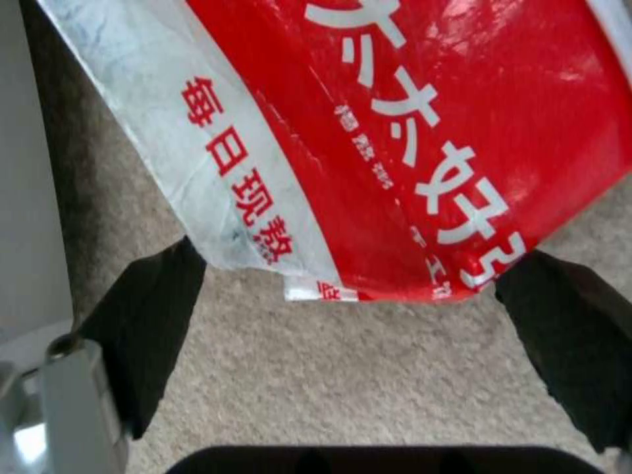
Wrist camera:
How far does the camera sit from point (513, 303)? Seen from the camera, point (513, 303) lies at a depth of 10.0 cm.
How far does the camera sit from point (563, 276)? Seen from the camera, point (563, 276) lies at a depth of 8.6 cm.
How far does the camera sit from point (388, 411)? Seen from the camera, point (388, 411) lies at a depth of 15.1 cm.
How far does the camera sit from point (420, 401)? Seen from the camera, point (420, 401) lies at a depth of 14.4 cm.
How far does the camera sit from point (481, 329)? Seen from the camera, point (481, 329) lies at a depth of 12.6 cm.
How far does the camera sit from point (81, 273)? Seen from the camera, point (81, 273) lies at a depth of 18.6 cm.
